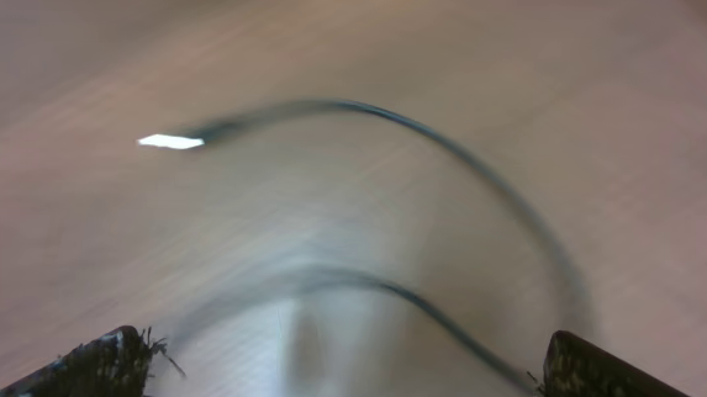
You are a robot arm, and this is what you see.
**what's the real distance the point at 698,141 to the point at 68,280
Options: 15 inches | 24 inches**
15 inches

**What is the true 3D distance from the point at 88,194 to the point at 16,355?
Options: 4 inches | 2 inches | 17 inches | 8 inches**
4 inches

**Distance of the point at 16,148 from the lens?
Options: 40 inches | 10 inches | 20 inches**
10 inches

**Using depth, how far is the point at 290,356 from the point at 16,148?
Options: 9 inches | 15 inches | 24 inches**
9 inches

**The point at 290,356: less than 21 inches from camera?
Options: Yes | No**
Yes

